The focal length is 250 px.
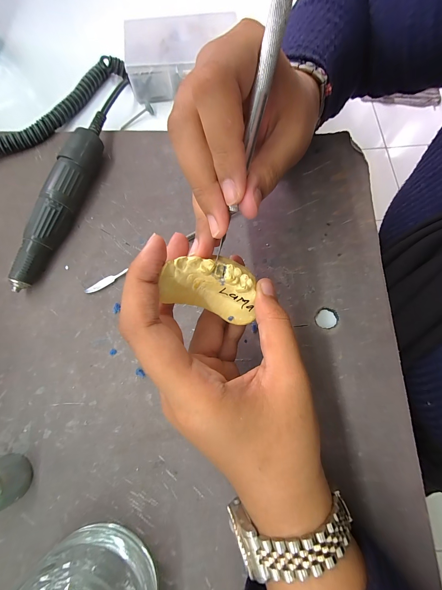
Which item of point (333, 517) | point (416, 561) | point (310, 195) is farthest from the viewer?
point (310, 195)

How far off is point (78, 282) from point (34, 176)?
124 millimetres

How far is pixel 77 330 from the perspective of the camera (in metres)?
0.20

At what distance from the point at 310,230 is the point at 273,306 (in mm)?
123

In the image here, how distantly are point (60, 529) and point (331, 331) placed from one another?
23.1 centimetres

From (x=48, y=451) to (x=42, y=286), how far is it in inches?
4.91

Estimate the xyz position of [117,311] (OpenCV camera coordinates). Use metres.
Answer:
(-0.083, 0.014, 0.200)

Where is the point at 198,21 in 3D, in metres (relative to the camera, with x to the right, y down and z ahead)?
(-0.022, -0.277, 0.257)

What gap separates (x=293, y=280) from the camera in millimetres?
208

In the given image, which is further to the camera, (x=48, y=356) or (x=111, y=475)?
(x=48, y=356)

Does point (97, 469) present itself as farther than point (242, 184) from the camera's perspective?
Yes

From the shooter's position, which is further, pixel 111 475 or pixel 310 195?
pixel 310 195

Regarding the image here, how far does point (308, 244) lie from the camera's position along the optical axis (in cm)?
21.7

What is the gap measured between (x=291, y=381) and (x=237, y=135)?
0.11 metres

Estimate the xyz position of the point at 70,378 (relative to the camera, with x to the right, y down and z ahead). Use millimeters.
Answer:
(-113, 64, 186)

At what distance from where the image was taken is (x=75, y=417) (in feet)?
0.58

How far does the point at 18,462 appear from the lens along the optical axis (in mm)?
165

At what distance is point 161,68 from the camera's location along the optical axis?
0.24 meters

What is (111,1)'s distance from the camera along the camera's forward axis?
0.47 meters

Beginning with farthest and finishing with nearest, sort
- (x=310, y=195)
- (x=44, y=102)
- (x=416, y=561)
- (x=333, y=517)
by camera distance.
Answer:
(x=44, y=102) → (x=310, y=195) → (x=416, y=561) → (x=333, y=517)

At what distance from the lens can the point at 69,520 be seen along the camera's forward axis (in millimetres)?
158

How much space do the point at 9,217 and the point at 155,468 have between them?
249mm

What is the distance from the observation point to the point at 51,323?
0.20m
